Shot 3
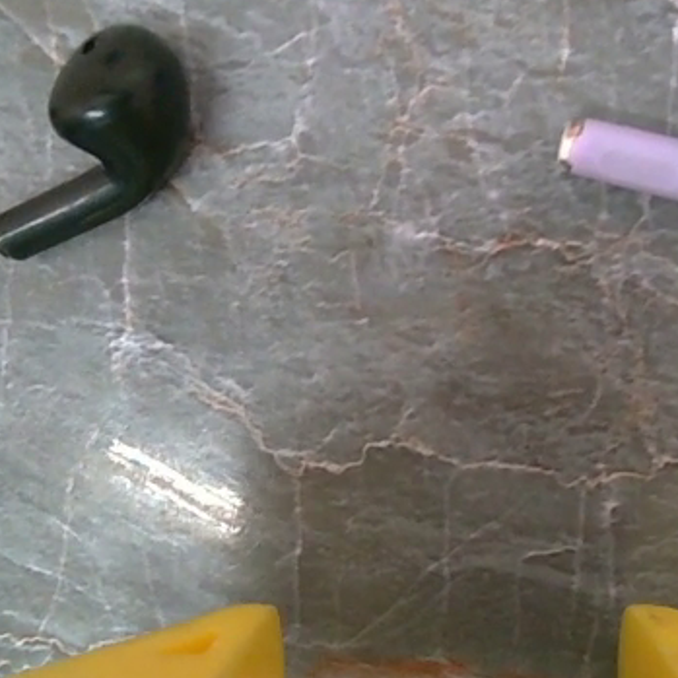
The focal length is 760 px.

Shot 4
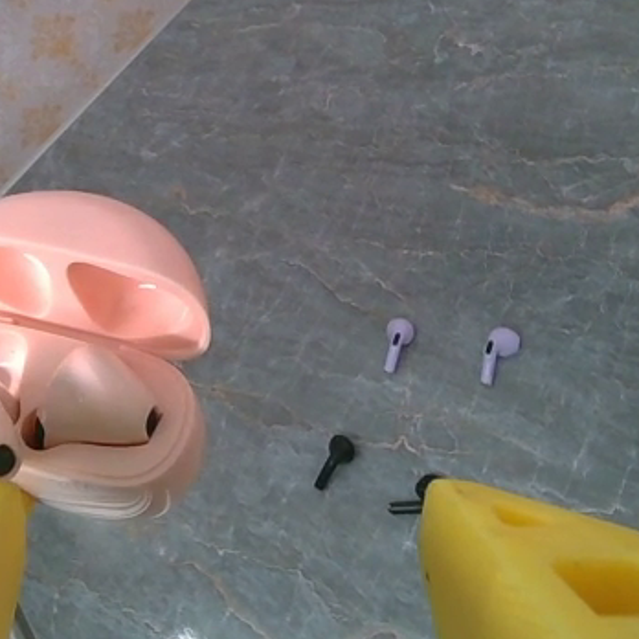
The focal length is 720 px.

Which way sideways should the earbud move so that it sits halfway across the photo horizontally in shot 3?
Right.
